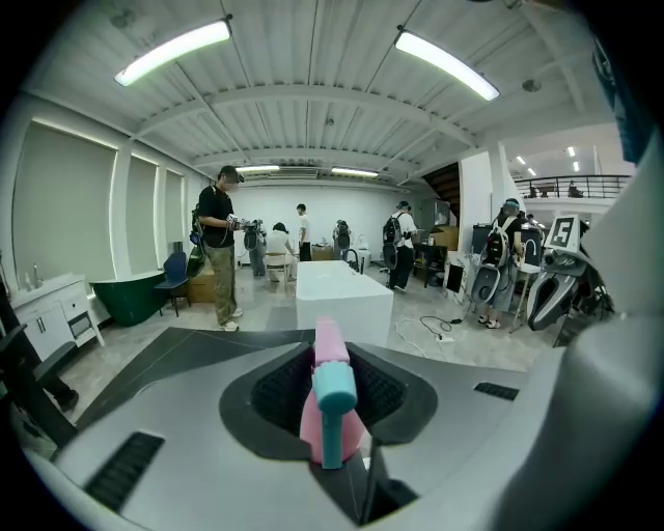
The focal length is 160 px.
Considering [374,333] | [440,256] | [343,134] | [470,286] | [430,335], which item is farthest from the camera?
[440,256]

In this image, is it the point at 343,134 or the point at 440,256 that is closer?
the point at 343,134

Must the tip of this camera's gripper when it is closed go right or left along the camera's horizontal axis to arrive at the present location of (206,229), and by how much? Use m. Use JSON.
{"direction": "left", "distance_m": 1.305}

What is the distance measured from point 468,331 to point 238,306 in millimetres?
3262

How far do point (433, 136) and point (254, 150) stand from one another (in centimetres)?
391.7

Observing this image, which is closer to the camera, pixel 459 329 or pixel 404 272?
pixel 459 329

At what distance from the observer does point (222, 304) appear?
154.7 cm

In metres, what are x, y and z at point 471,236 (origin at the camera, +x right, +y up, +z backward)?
(3.086, 0.628, -2.736)

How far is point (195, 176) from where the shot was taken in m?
3.197

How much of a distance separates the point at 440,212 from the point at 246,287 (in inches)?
204.03

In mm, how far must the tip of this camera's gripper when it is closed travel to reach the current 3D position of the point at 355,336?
1278

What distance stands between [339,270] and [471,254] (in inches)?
87.12

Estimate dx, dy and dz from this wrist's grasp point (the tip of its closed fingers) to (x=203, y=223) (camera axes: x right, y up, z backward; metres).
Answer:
(-1.299, 0.481, -1.196)

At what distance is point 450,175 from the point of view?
3.300 metres

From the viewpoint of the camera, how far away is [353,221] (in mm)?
5115

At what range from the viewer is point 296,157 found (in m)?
3.205

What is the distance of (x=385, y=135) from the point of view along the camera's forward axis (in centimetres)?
258.0

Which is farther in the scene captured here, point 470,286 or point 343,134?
point 343,134

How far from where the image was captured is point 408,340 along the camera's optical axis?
1.495m

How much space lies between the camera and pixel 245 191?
4520 millimetres

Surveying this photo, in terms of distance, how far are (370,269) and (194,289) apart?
458.5cm

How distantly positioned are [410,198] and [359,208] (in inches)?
80.19

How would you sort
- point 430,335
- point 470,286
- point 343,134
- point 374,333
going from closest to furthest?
point 374,333
point 430,335
point 470,286
point 343,134

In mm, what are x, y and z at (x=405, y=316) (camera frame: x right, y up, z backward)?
(1020, -711, -1986)

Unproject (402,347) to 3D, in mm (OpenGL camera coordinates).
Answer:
(715, -835, -1395)

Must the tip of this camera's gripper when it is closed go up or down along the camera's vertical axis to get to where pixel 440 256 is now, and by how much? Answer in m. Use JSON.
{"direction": "up", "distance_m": 0.267}

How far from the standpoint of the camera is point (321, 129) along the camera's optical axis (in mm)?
2469
